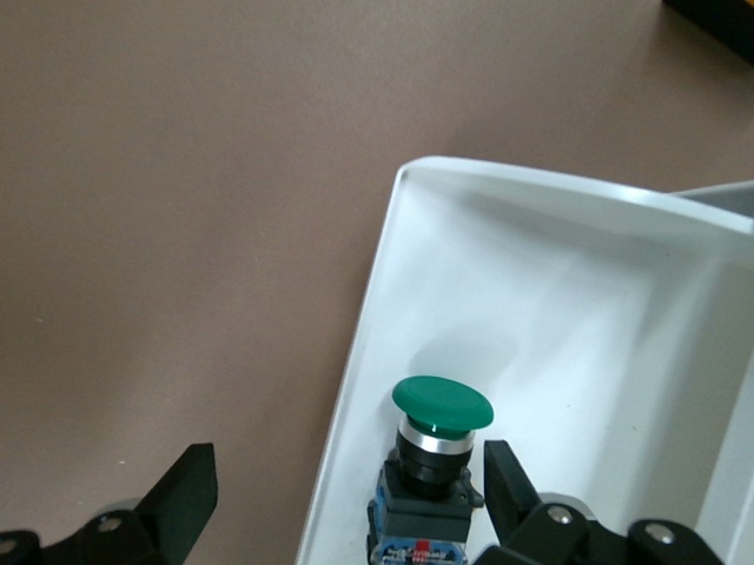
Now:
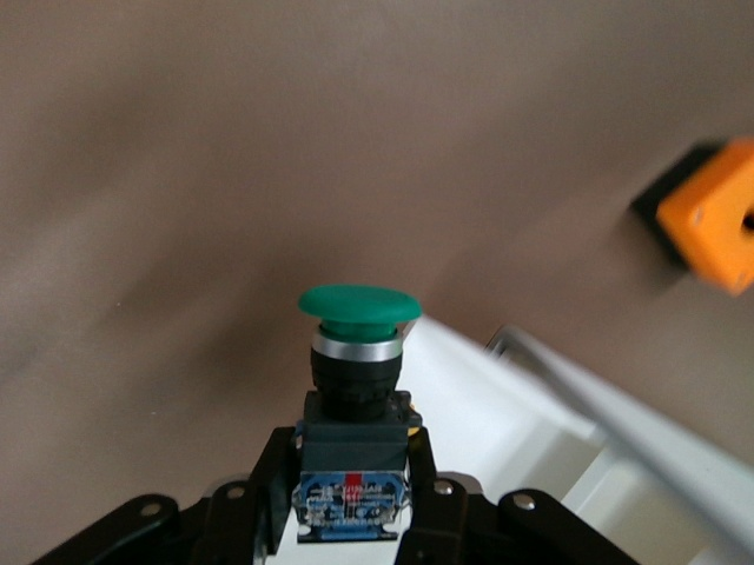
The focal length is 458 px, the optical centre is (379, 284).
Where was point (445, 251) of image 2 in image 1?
[436, 128]
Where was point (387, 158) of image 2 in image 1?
[319, 27]
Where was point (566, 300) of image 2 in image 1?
[624, 151]
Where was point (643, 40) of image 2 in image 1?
out of view
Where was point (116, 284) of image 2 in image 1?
[28, 292]
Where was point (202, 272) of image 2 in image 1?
[131, 246]
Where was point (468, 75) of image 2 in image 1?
out of view
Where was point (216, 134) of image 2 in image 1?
[99, 60]
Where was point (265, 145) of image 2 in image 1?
[163, 56]
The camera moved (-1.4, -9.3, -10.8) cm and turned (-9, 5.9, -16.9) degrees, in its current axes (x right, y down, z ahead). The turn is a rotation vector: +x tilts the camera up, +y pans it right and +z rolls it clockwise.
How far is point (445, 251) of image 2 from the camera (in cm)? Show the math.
In image 1: (436, 128)
Lens distortion: small
Corrected for the turn = (436, 128) rotated by (9, -5.9, 16.9) degrees = (447, 64)
Disparity in y = 64 - 251 = -187 px
Pixels from centre = 64 - 284 = -220 px
Depth = (focal length * move down - pixels from centre * move ahead) / disparity = (458 * (-9.3) - (-220) * (-10.8)) / (-187) = (-4259.4 - 2376) / (-187) = -6635.4 / (-187) = 35.5 cm
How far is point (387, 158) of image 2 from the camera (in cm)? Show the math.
In image 1: (319, 27)
Lens distortion: small
Corrected for the turn = (319, 27) rotated by (9, -5.9, 16.9) degrees = (360, -95)
Disparity in y = -95 - 158 = -253 px
Pixels from centre = -95 - 284 = -379 px
Depth = (focal length * move down - pixels from centre * move ahead) / disparity = (458 * (-9.3) - (-379) * (-10.8)) / (-253) = (-4259.4 - 4093.2) / (-253) = -8352.6 / (-253) = 33.0 cm
